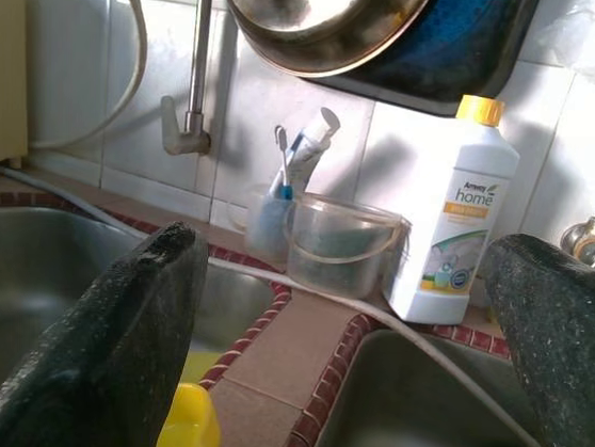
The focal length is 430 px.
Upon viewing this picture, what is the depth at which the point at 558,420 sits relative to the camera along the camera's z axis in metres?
0.072

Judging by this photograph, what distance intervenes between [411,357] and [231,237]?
268 millimetres

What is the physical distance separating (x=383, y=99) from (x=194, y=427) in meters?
0.421

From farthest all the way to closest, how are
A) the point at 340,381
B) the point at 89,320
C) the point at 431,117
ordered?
the point at 431,117, the point at 340,381, the point at 89,320

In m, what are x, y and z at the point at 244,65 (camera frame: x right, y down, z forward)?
(-0.065, -0.196, 0.535)

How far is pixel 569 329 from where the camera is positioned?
0.226 feet

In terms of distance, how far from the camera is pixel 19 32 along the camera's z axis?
1.960 ft

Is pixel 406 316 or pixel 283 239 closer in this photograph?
pixel 406 316

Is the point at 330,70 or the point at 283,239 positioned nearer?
the point at 330,70

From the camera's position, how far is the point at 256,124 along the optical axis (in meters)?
0.547

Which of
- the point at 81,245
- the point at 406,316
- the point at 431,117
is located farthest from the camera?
the point at 81,245

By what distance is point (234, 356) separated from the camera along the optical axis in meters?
0.337

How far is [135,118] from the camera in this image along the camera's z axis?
0.604 meters

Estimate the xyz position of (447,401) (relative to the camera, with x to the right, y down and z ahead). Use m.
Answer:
(0.155, 0.184, 0.436)

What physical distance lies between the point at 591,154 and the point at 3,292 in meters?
0.709

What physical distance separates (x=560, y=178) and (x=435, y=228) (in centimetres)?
16.0

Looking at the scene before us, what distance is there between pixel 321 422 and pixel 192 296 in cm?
23.8

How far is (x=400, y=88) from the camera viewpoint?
0.442m

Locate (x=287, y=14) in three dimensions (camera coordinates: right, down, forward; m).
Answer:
(-0.010, -0.211, 0.431)

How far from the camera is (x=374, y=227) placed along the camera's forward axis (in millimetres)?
414

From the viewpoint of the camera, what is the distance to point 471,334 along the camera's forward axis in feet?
1.441

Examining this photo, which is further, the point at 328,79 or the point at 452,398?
the point at 328,79

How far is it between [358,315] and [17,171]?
54.6cm
